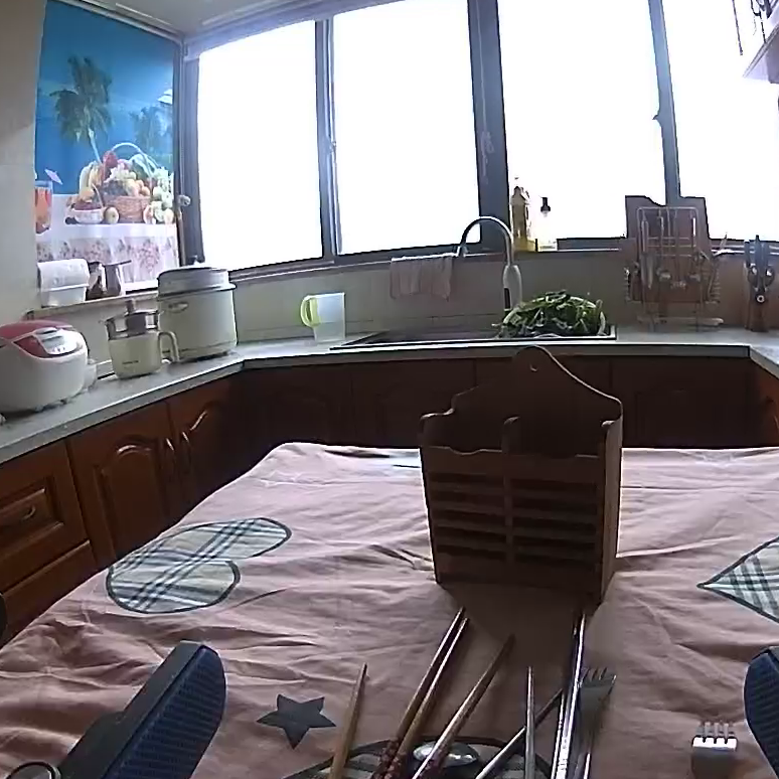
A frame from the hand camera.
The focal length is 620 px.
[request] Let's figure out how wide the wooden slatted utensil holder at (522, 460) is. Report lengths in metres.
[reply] Best guess: 0.150 metres.
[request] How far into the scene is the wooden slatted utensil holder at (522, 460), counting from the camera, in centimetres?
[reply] About 45.1 centimetres.
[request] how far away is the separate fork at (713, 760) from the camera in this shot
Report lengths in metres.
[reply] Looks like 0.276 metres.
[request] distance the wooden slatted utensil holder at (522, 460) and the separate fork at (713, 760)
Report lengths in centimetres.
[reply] Approximately 25.0 centimetres.
